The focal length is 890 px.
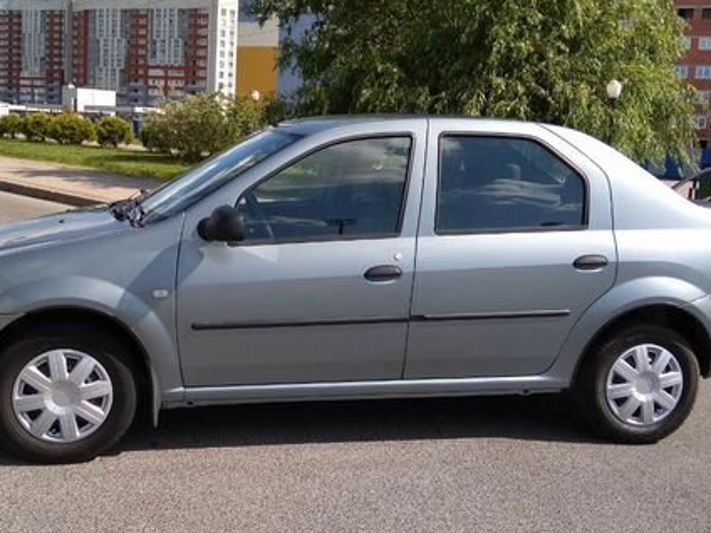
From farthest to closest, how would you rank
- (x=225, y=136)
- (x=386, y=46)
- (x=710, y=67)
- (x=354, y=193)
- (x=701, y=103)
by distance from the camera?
(x=710, y=67) → (x=225, y=136) → (x=701, y=103) → (x=386, y=46) → (x=354, y=193)

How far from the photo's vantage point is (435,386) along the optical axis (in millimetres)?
4415

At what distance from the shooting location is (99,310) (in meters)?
3.90

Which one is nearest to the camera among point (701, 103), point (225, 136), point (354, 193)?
point (354, 193)

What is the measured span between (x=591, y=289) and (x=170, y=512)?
2.29 m

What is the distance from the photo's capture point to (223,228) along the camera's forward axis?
3.93 meters

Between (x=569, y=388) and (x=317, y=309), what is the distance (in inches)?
56.6

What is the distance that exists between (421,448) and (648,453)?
3.77 feet

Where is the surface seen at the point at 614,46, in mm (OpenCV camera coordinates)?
(5008, -4276, 17427)

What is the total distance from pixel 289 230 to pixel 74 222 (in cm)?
119

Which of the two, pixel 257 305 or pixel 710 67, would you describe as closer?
pixel 257 305

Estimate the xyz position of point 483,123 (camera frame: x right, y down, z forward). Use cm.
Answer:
(66, -74, 461)

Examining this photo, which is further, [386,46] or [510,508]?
[386,46]

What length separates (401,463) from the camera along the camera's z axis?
14.0ft

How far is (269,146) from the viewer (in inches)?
175

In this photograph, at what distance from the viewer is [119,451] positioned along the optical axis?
4.23 metres

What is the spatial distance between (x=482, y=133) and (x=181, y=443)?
2172 mm

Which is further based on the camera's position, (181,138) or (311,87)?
(181,138)

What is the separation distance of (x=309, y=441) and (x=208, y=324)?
0.90 metres

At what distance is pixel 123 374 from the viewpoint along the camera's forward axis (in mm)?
4007

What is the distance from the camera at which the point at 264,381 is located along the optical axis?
4185mm

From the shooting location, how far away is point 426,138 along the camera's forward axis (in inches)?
174

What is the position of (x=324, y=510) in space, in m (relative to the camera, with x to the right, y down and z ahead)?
(-0.13, 1.01, 3.71)
